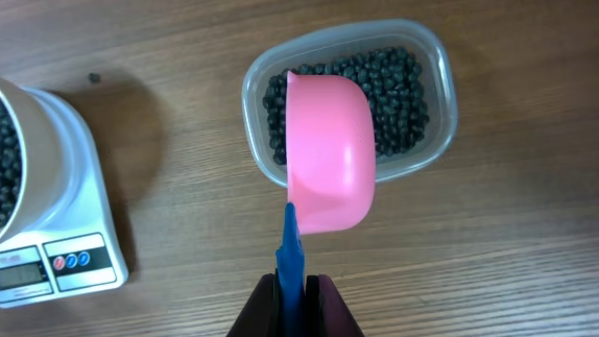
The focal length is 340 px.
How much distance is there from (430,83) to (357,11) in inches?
4.30

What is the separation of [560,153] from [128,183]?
0.429 m

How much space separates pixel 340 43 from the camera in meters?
0.264

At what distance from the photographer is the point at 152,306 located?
0.361m

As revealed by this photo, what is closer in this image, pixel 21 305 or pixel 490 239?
pixel 490 239

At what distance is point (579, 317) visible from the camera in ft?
1.069

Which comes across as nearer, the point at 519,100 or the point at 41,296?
the point at 519,100

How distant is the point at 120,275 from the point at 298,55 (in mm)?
281

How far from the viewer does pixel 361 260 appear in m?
0.339

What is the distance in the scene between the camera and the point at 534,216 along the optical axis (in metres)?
0.323

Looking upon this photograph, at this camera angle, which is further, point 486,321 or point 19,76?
point 19,76

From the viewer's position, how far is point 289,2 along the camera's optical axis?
0.329m

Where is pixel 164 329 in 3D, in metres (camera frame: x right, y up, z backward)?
(-0.145, -0.173, -0.362)

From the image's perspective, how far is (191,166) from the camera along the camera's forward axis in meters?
0.347

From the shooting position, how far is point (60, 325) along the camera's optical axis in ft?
1.220

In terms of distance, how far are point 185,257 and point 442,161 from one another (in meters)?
0.279

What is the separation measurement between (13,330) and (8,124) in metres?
0.240

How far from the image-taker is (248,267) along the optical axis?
0.349 m

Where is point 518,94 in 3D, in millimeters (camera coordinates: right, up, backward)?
(206, 70, -317)

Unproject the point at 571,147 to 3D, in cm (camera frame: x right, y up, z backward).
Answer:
(25.6, 2.0, -31.6)

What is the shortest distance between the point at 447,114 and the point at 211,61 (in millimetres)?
227
